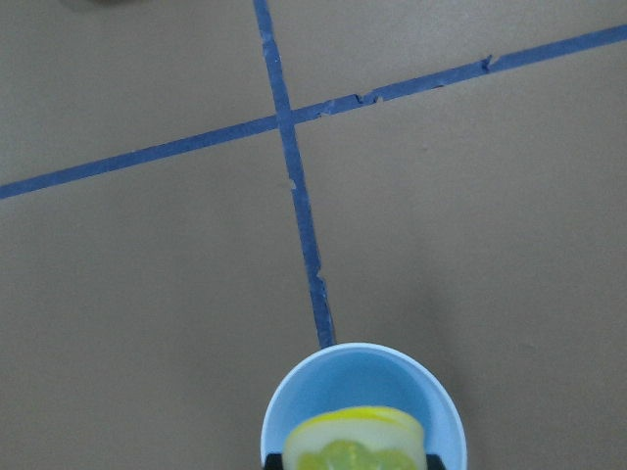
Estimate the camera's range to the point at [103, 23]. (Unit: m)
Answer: Depth: 0.328 m.
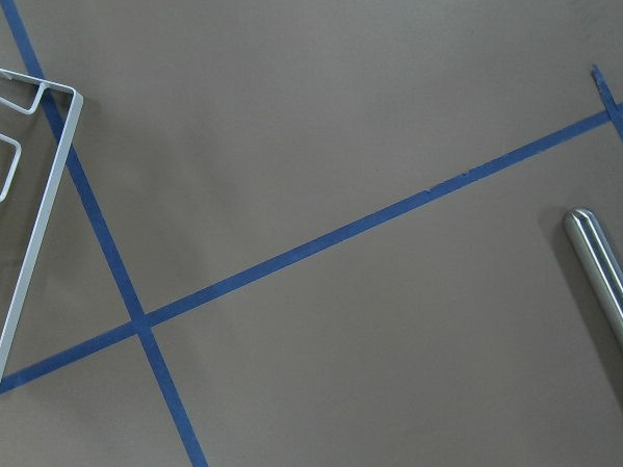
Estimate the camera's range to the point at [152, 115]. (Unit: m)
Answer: Depth: 0.365 m.
